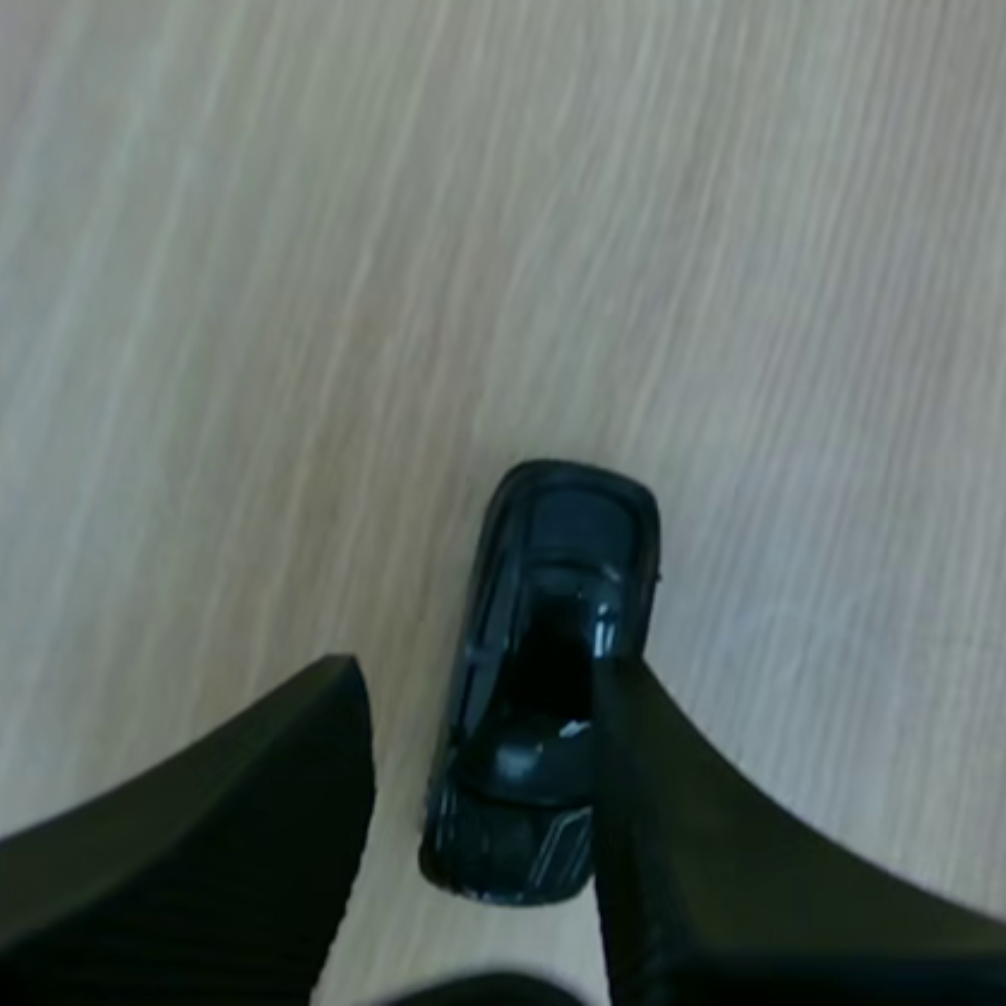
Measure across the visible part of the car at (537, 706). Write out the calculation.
Real span: about 6.7 cm
Edge pixels: (496, 901), (589, 466)
Apparent span = sqrt((589 - 496)^2 + (901 - 466)^2) = 445 px
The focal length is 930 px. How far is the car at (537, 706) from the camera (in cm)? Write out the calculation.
Depth = focal length * real span / apparent span = 930 * 6.7 / 445 = 14.0 cm
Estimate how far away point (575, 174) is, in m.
0.16
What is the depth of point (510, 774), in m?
0.14
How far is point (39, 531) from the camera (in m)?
0.14
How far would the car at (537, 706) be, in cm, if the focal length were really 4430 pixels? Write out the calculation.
Depth = focal length * real span / apparent span = 4430 * 6.7 / 445 = 66.7 cm
